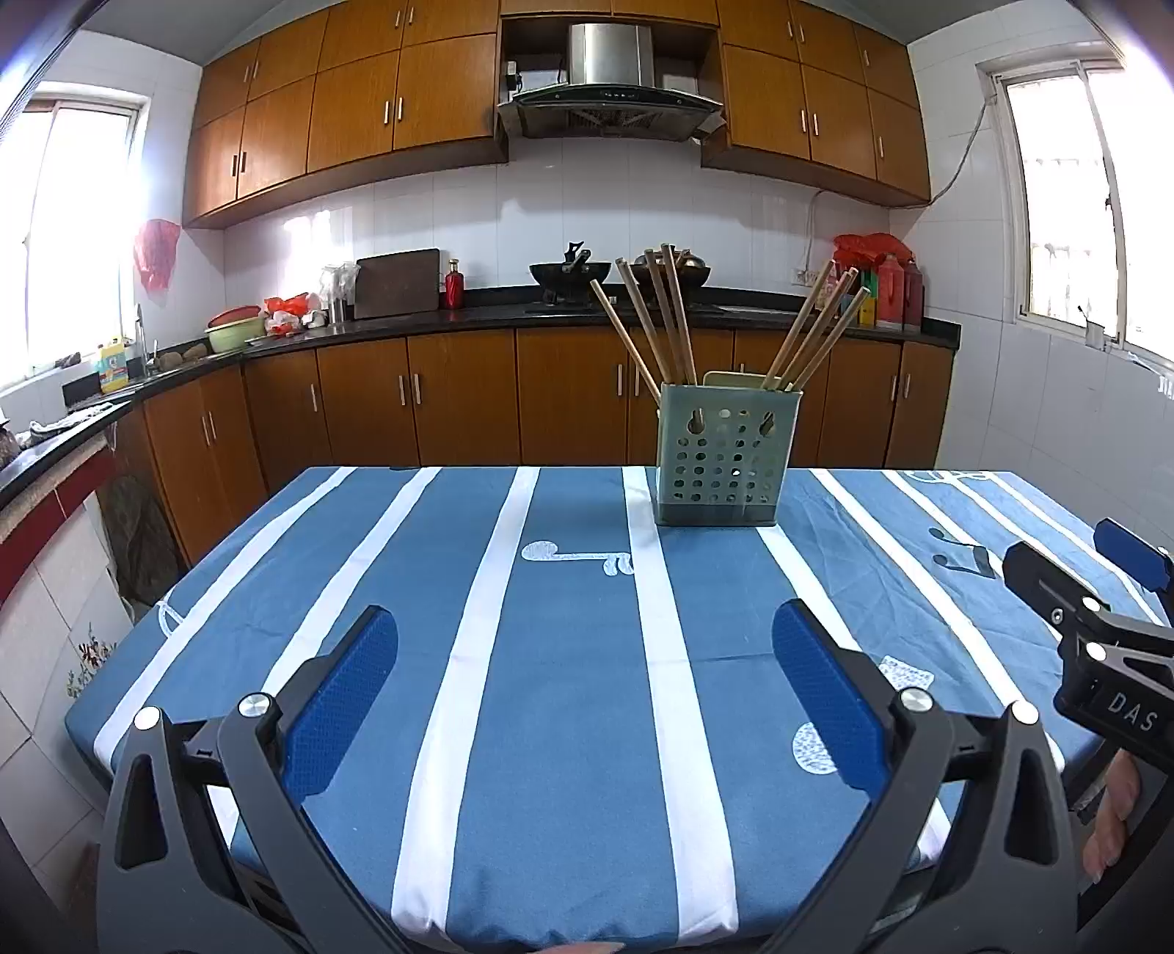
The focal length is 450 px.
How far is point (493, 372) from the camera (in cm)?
147.9
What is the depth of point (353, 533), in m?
0.42
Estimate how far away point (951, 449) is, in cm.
160.0
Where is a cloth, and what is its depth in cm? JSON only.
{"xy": [585, 750], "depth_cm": 21.5}
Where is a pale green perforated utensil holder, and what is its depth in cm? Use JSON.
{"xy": [723, 448], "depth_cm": 40.8}
